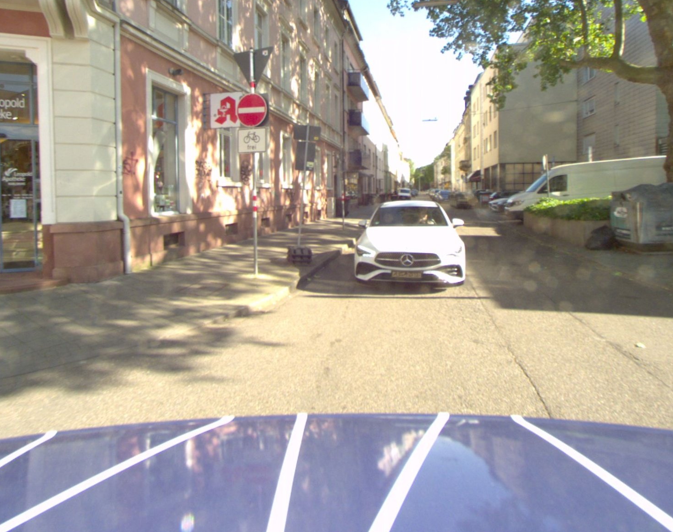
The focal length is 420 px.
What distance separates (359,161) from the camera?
28471mm

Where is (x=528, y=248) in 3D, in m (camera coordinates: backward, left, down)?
(-14.00, -6.04, -0.63)

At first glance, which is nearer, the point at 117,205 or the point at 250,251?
the point at 117,205

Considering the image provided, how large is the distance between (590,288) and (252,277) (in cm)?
636

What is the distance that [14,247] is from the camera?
27.7ft

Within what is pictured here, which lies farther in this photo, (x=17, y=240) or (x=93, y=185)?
(x=17, y=240)

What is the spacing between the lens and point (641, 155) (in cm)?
2582

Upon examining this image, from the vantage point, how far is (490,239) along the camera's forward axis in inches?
645

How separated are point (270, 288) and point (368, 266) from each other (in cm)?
171

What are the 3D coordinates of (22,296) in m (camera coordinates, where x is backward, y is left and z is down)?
(-5.65, 4.43, 0.43)

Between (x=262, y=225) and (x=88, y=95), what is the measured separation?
7.69m

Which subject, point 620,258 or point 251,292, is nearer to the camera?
point 251,292

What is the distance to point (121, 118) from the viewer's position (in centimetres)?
653

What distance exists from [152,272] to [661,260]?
11.2 meters

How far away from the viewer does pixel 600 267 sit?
415 inches

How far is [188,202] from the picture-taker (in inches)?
348

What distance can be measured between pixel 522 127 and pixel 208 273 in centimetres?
3529

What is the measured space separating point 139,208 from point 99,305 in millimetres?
2158

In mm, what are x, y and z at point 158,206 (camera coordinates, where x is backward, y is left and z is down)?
(-8487, 3797, -1263)

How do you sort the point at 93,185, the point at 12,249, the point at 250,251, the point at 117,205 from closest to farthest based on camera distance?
the point at 93,185 < the point at 117,205 < the point at 12,249 < the point at 250,251

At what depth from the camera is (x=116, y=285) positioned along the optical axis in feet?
21.9

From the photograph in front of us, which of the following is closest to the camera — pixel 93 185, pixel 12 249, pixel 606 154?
pixel 93 185

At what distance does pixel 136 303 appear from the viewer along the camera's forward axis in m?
5.97
